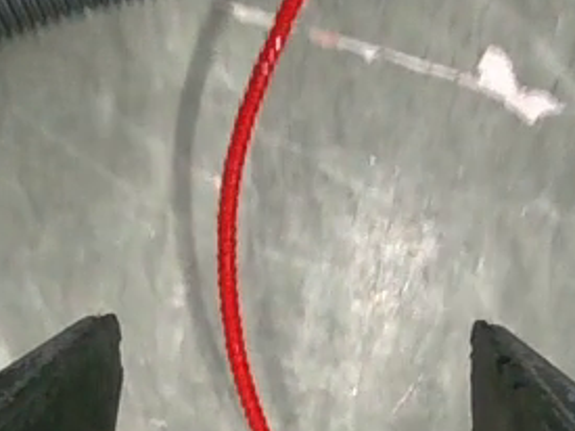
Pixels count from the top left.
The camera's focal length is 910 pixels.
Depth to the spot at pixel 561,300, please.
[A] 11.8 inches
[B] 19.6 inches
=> A
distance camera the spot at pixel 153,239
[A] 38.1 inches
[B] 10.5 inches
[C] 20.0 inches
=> B
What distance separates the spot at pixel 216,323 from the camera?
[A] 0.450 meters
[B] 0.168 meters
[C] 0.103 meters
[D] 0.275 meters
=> D
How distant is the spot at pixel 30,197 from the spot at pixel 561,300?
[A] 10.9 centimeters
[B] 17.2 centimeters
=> B
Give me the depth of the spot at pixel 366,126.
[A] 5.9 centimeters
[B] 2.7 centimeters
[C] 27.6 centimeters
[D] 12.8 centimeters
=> C
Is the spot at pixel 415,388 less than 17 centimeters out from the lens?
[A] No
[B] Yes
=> A
